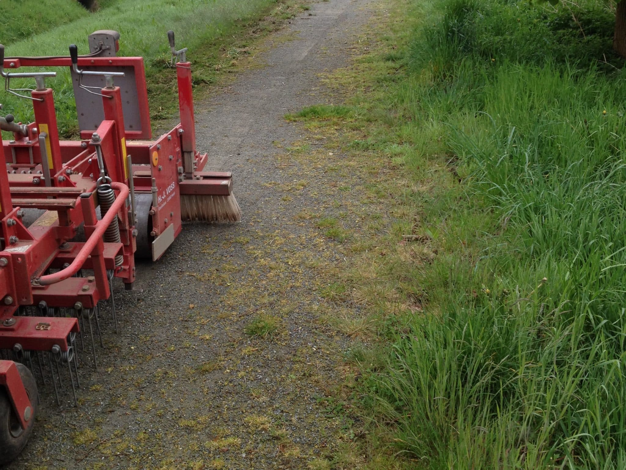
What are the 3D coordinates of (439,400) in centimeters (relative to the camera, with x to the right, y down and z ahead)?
(57, 75, 287)

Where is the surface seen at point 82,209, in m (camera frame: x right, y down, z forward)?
(-1.22, -0.13, 3.34)

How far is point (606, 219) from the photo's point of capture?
12.7 ft

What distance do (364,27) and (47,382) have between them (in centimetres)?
1045

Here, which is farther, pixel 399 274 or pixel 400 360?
pixel 399 274

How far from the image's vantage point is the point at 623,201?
13.8 feet

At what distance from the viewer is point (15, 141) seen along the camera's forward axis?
4152 millimetres

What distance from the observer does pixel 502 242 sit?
167 inches

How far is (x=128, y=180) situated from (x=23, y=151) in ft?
2.42

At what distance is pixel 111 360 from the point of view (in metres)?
3.61

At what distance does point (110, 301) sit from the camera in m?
4.08

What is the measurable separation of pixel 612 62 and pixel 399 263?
4917mm

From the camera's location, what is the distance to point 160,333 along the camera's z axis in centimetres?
386

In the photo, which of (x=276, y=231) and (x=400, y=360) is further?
(x=276, y=231)

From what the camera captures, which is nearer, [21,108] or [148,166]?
[148,166]

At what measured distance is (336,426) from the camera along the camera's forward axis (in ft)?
10.2

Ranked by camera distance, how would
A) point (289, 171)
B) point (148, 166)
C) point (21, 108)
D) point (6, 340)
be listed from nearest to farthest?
point (6, 340) → point (148, 166) → point (289, 171) → point (21, 108)

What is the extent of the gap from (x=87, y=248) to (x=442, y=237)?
2594mm

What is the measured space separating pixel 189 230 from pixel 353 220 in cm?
133

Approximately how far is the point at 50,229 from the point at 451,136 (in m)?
3.95

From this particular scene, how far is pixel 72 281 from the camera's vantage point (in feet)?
11.2

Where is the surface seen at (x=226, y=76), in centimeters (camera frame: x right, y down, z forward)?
(-129, -236, 950)

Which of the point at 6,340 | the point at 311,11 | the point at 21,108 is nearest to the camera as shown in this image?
the point at 6,340
